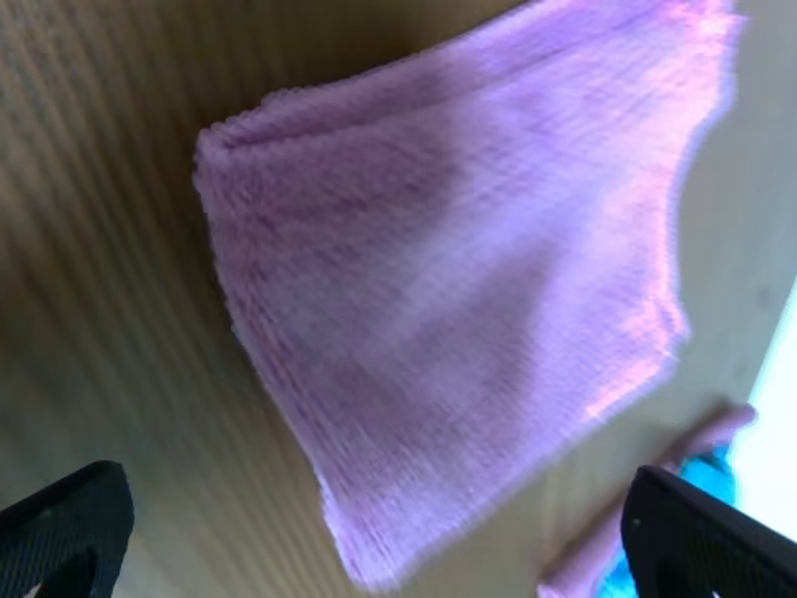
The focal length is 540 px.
Seen from the wrist camera, the blue cloth at pixel (708, 474) is offset from the fingertips by 26cm to the right.
To line the gripper up with the purple cloth at pixel (439, 193), it should move 1cm to the right and 4cm up.
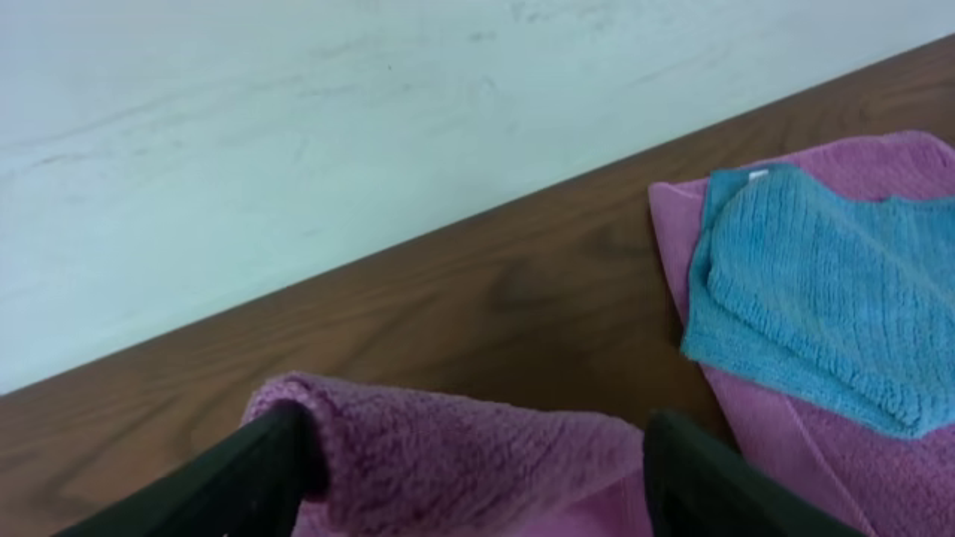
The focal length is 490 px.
Seen from the wrist camera, the blue cloth at pixel (824, 275) is offset from the fingertips by 22cm to the right.
To line the gripper up with the purple cloth at pixel (873, 478), it should move 20cm to the right and 13cm down.
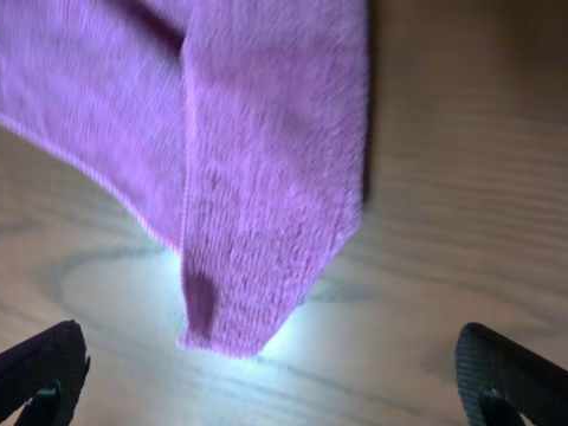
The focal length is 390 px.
Seen from the wrist camera, the purple cloth at pixel (195, 96) is offset from the fingertips by 3cm to the left.
